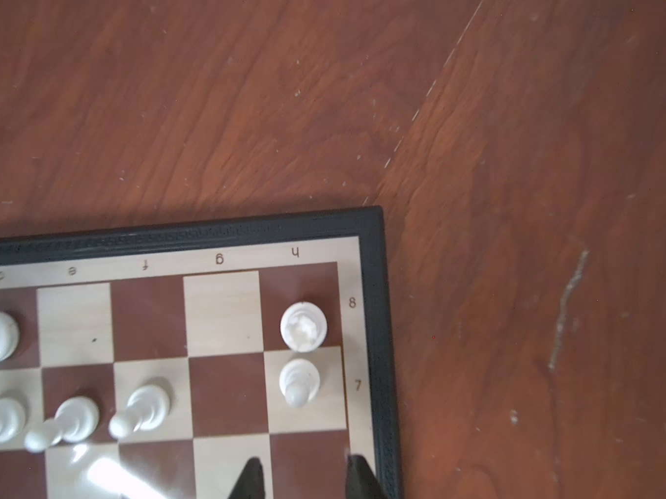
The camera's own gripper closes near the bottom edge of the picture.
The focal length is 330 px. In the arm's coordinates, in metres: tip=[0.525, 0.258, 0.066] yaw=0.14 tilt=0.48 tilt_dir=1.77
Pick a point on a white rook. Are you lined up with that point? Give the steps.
White rook: at (304, 327)
Going straight down, the gripper lands at: (304, 421)
Gap right in the image ~ 0.000 m
Gap up in the image ~ 0.036 m
Image right, in the arm's axes = (cos(yaw), sin(yaw)) = (cos(0.14), sin(0.14)) = (0.990, 0.140)
Image up, in the arm's axes = (-sin(yaw), cos(yaw)) = (-0.140, 0.990)
Move = gap right * image right + gap up * image up = 0.000 * (0.990, 0.140) + 0.036 * (-0.140, 0.990) = (-0.005, 0.036) m
New position = tip + move = (0.525, 0.258) + (-0.005, 0.036) = (0.520, 0.294) m
Distance to move = sqrt((-0.005)**2 + 0.036**2) = 0.036 m
Lined up (within 0.02 m)? 0.036 >= 0.02, so no
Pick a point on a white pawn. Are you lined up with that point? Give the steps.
White pawn: at (299, 382)
Going straight down, the gripper lands at: (304, 421)
Gap right in the image ~ -0.002 m
Gap up in the image ~ 0.014 m
Image right, in the arm's axes = (cos(yaw), sin(yaw)) = (cos(0.14), sin(0.14)) = (0.990, 0.140)
Image up, in the arm's axes = (-sin(yaw), cos(yaw)) = (-0.140, 0.990)
Move = gap right * image right + gap up * image up = -0.002 * (0.990, 0.140) + 0.014 * (-0.140, 0.990) = (-0.004, 0.014) m
New position = tip + move = (0.525, 0.258) + (-0.004, 0.014) = (0.521, 0.272) m
Distance to move = sqrt((-0.004)**2 + 0.014**2) = 0.015 m
Lined up (within 0.02 m)? 0.015 < 0.02, so yes
